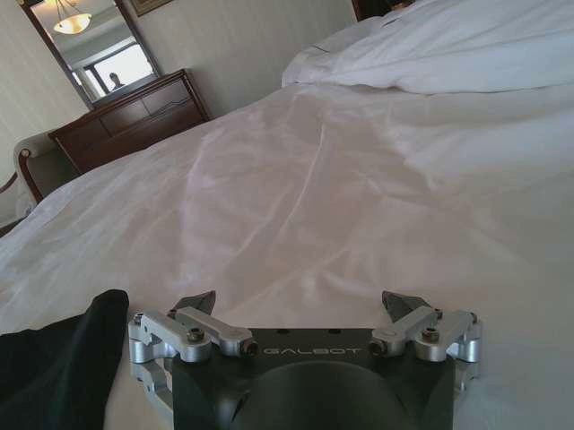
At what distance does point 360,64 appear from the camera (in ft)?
2.394

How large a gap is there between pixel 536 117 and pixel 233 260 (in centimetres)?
30.2

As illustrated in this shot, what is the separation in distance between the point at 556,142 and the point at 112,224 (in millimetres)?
617

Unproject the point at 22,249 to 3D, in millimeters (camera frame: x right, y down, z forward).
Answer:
(-515, 64, 688)

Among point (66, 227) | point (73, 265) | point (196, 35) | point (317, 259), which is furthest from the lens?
point (196, 35)

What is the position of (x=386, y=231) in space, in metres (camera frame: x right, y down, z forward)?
(0.083, 0.012, 0.283)

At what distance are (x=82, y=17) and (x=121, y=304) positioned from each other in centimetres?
336.1

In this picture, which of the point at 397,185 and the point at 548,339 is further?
the point at 397,185

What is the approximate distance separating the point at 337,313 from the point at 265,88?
3331mm

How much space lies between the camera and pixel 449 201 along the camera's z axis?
30.2 cm

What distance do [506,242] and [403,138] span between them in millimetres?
254

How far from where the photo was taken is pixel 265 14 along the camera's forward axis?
10.017 ft

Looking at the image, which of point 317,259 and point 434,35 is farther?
point 434,35

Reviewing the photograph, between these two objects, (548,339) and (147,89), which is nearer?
(548,339)

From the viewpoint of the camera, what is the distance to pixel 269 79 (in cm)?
326.4

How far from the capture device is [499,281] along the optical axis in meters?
0.181

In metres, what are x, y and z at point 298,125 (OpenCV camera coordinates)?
(0.028, -0.174, 0.668)

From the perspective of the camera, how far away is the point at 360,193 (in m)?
0.376

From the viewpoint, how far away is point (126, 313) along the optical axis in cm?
33.3

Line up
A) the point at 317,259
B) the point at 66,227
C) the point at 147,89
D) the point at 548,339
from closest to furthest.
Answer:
the point at 548,339
the point at 317,259
the point at 66,227
the point at 147,89

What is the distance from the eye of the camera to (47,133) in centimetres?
273.0

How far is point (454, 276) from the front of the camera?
19.6cm

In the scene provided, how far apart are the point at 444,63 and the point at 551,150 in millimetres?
287
